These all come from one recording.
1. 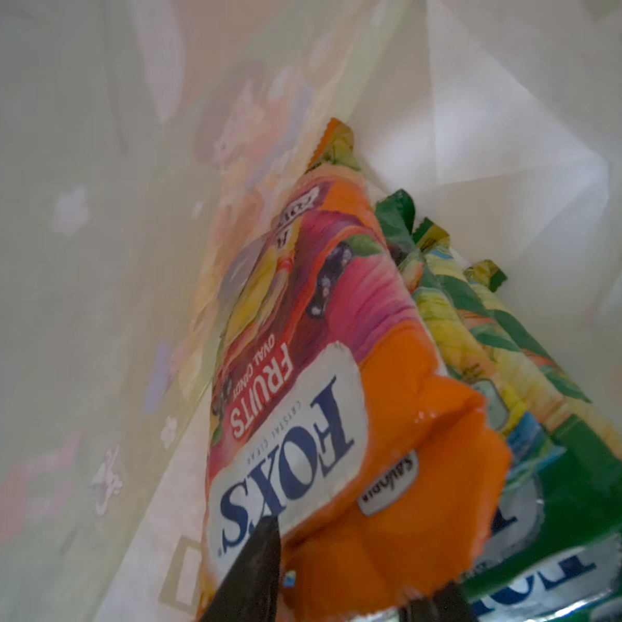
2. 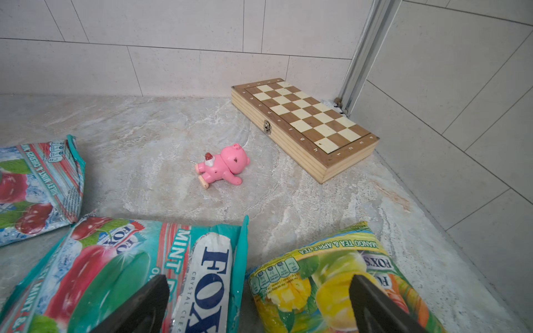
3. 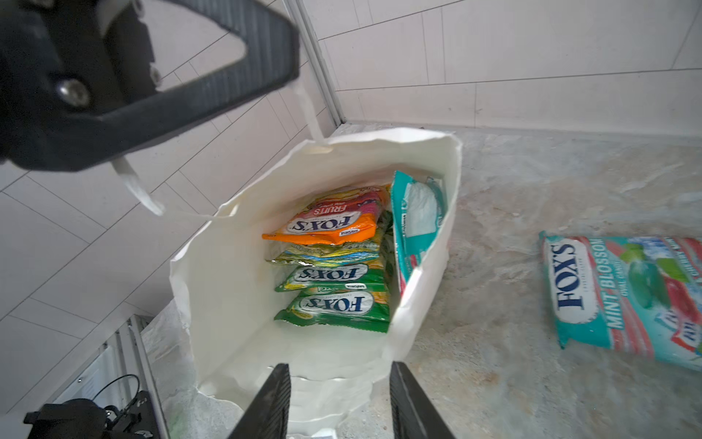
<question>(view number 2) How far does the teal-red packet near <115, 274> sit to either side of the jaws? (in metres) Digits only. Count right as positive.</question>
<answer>-0.094</answer>
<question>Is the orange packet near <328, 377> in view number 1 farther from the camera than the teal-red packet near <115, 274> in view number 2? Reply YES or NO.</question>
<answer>NO</answer>
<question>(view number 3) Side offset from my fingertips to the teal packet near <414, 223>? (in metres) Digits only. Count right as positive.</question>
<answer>0.080</answer>
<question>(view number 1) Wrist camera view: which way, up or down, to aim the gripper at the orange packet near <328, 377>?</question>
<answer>up</answer>
